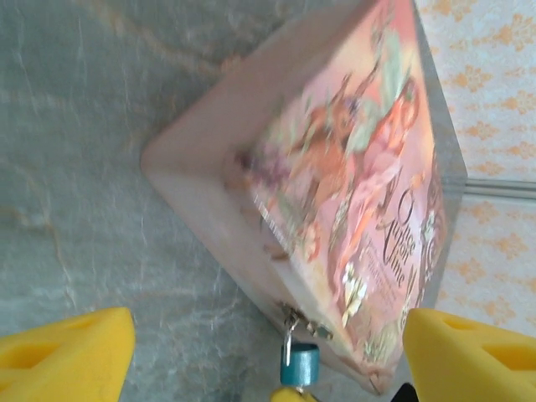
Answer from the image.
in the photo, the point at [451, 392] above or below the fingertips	below
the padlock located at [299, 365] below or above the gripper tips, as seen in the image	below
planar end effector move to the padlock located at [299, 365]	0.8 inches right, then 4.5 inches down
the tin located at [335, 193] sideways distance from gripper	1.3 inches right
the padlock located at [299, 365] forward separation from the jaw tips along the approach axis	2.9 inches
